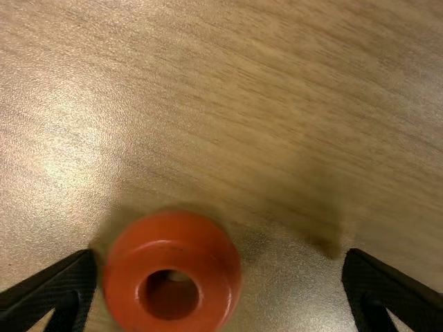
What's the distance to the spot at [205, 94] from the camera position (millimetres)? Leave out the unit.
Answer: 84
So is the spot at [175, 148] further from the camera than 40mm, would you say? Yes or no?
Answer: Yes.
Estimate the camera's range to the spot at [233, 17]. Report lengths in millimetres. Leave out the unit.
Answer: 79
